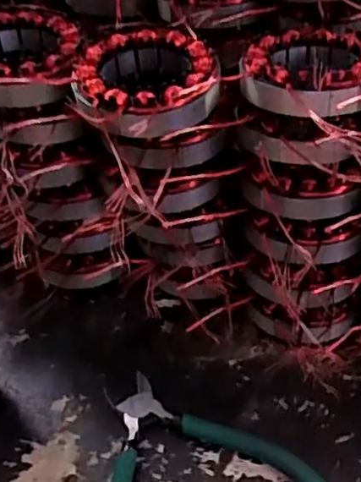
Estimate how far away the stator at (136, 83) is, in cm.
36.7
